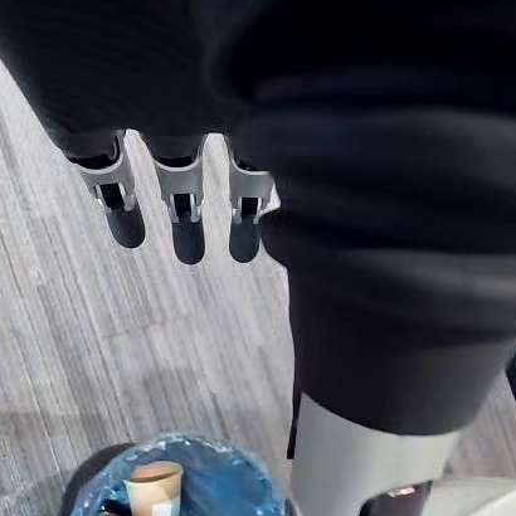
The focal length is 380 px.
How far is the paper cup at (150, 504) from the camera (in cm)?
48.1
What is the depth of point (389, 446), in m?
0.070
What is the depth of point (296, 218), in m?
0.061
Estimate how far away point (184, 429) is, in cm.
59.8
